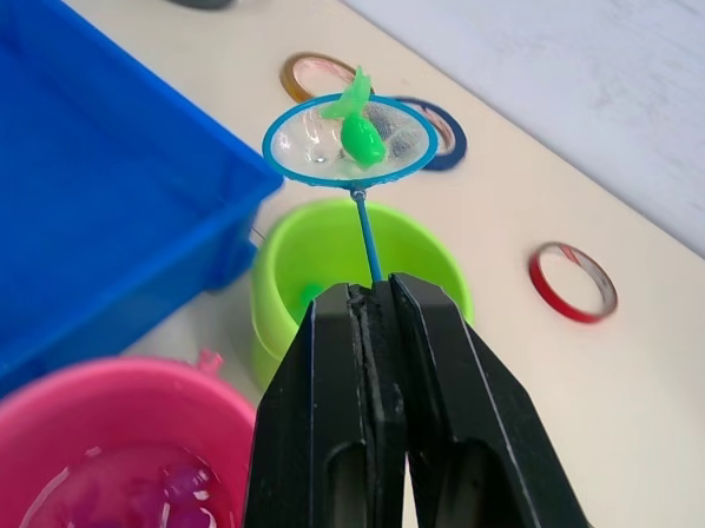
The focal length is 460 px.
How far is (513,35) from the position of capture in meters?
0.58

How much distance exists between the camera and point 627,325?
0.44 m

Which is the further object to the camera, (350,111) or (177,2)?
(177,2)

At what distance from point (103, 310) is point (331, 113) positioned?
125 mm

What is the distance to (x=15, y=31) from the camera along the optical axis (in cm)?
33.9

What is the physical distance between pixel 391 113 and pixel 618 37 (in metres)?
0.47

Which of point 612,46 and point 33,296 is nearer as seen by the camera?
point 33,296

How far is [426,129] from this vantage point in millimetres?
201

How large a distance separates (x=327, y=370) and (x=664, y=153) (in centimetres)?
65.4

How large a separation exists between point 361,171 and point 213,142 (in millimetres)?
138

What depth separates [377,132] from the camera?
20.0 centimetres

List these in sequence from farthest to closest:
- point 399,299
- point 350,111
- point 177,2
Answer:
point 177,2 → point 350,111 → point 399,299

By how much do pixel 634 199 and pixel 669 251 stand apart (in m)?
0.08

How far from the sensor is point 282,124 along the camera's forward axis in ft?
0.68

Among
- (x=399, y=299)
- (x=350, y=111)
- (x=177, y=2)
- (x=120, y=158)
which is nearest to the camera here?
(x=399, y=299)

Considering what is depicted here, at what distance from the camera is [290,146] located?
0.20 metres

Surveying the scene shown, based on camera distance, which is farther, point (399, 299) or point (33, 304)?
point (33, 304)

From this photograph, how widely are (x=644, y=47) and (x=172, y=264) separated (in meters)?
0.57

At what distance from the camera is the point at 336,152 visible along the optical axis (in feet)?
0.65

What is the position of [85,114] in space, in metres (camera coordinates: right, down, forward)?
(-0.201, -0.112, 0.341)

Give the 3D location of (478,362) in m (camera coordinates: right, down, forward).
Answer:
(0.017, 0.014, 0.065)

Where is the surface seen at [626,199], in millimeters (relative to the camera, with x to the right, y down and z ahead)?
(347, -82, 594)

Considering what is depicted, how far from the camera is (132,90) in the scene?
1.013 ft
